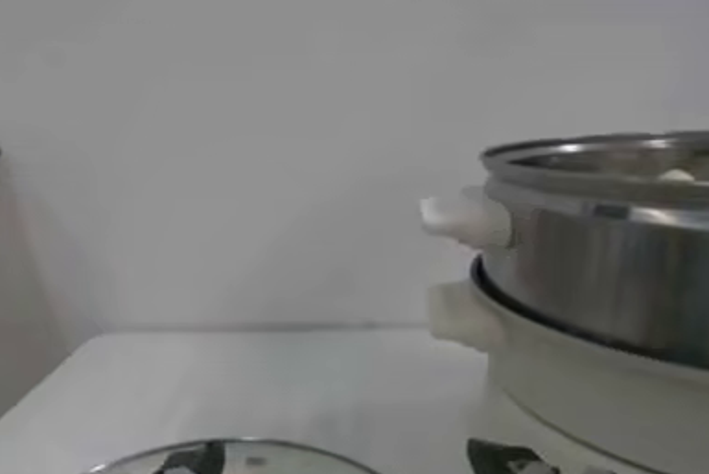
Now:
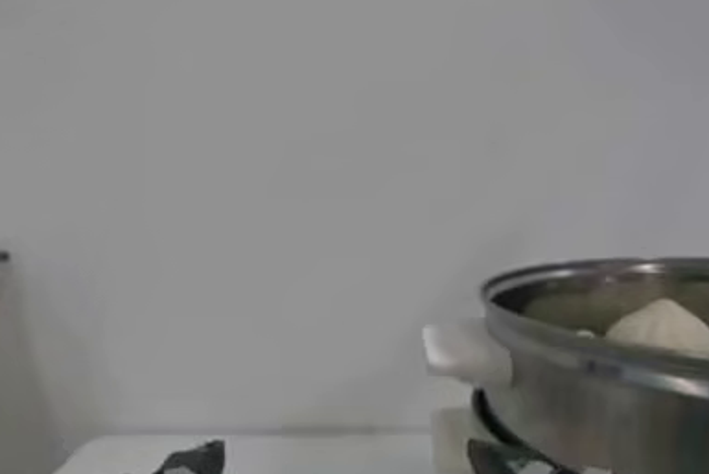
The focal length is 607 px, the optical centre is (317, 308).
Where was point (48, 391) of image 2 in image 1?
[48, 291]
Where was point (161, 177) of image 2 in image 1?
[152, 64]
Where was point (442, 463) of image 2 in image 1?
[439, 329]
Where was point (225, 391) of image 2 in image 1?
[225, 289]
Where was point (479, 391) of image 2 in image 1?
[478, 262]
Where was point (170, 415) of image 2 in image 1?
[170, 313]
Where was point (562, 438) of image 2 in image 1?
[560, 291]
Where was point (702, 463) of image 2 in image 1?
[704, 301]
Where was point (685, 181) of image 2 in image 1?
[705, 61]
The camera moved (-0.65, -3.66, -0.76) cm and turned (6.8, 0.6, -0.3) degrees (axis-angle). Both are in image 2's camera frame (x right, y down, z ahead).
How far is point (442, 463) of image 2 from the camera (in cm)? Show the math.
Match in image 1: (439, 329)
Lens distortion: small
With the camera's turn undone = (439, 329) rotated by (-6.8, -0.6, 0.3) degrees = (433, 402)
Disparity in y = 402 − 463 = -61 px
Pixels from centre = 402 − 308 = 94 px
Depth = (focal length × move down − pixels from centre × move ahead) / disparity = (607 × (-3.66) − 94 × (-0.76)) / (-61) = (-2221.62 − (-71.44)) / (-61) = -2150.18 / (-61) = 35.2 cm
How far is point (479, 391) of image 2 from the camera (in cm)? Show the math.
Match in image 1: (478, 262)
Lens distortion: small
With the camera's turn undone = (478, 262) rotated by (-6.8, -0.6, 0.3) degrees = (471, 335)
Disparity in y = 335 − 391 = -56 px
Pixels from centre = 335 − 308 = 27 px
Depth = (focal length × move down − pixels from centre × move ahead) / disparity = (607 × (-3.66) − 27 × (-0.76)) / (-56) = (-2221.62 − (-20.52)) / (-56) = -2201.1 / (-56) = 39.3 cm
